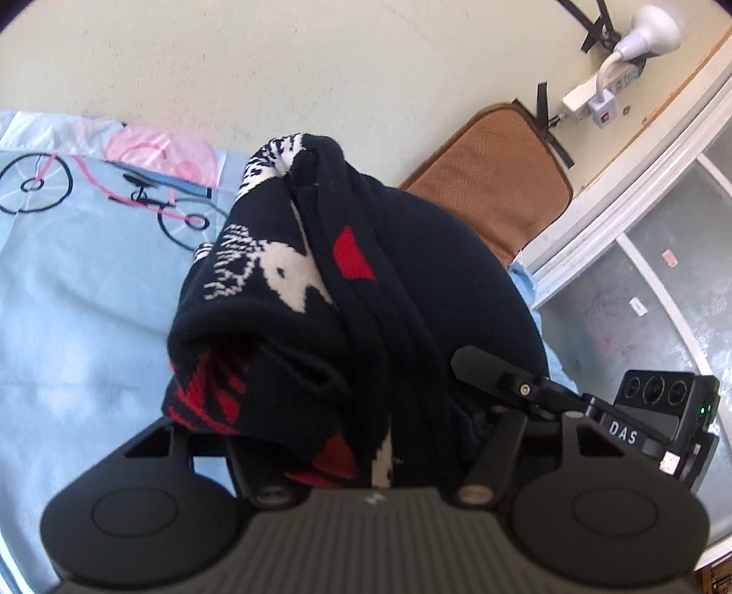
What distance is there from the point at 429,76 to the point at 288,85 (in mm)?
150

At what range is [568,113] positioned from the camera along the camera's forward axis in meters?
0.370

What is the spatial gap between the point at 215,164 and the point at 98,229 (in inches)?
5.80

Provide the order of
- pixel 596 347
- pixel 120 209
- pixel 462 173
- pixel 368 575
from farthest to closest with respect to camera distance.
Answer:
pixel 596 347 > pixel 462 173 > pixel 120 209 > pixel 368 575

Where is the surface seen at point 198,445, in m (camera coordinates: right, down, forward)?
(-0.048, 0.036, 0.079)

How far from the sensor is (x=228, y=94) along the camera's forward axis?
24.7 centimetres

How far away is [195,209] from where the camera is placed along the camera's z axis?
24.2cm

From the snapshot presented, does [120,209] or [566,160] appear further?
[566,160]

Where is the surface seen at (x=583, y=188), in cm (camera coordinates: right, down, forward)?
(42.6, -25.6, 56.7)

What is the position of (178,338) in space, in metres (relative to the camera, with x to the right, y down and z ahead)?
(-0.047, 0.006, 0.073)

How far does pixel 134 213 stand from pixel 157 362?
127 mm

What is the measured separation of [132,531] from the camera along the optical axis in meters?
0.041

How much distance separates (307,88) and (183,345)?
30.2 centimetres

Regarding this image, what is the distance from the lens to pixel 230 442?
0.077 metres

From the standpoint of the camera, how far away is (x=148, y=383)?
5.49 inches

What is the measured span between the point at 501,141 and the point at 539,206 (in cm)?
20.5

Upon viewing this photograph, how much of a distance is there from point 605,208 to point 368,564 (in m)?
0.740

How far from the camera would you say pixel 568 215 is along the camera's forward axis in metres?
0.597

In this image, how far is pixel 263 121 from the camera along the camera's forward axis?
0.286 metres

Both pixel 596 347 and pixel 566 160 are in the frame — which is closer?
pixel 566 160

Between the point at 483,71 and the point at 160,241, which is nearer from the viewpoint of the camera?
the point at 160,241

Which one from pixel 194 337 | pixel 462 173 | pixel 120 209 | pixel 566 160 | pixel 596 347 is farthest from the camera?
pixel 596 347

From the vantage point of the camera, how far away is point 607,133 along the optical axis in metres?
0.449
